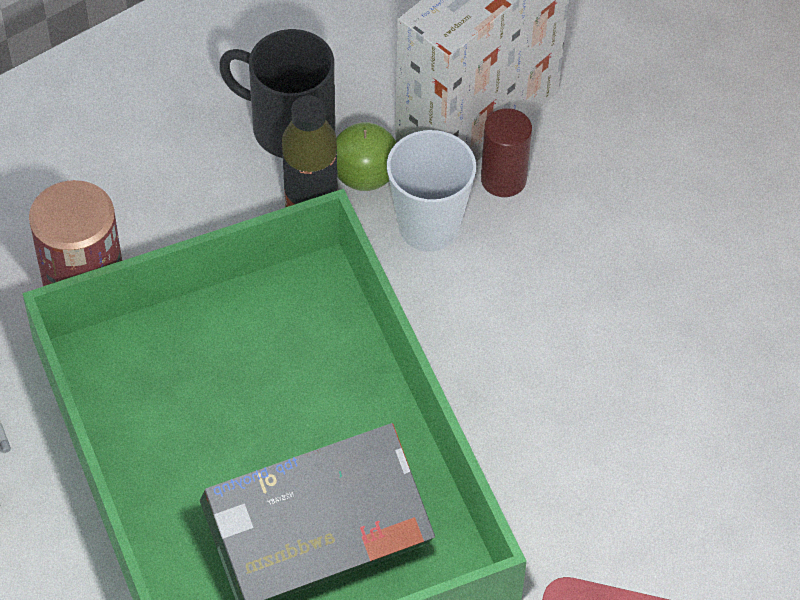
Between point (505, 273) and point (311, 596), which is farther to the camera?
point (505, 273)

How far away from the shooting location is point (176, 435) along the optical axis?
1.997 meters

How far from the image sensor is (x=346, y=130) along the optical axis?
2.119 meters

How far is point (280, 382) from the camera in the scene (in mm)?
2028

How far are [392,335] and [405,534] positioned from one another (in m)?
0.217

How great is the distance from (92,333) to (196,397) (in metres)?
0.116

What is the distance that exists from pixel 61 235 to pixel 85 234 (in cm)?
2.1

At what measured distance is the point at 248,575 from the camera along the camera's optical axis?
6.068 feet

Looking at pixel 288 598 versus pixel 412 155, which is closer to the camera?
pixel 288 598

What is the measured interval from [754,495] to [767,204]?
0.310m

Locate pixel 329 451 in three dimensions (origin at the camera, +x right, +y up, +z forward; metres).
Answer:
(-0.058, -0.124, 1.883)

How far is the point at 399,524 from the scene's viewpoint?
1.878 meters

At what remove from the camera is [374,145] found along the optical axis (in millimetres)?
2104

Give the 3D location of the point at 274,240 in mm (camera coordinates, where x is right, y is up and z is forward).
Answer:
(-113, 54, 2064)

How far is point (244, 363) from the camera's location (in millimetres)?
2038

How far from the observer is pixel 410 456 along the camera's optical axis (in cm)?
198.9

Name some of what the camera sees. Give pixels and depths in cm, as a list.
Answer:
- cup (430, 177): 211.0 cm
- bottle (308, 152): 203.0 cm

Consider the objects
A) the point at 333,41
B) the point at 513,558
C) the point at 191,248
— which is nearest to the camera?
the point at 513,558
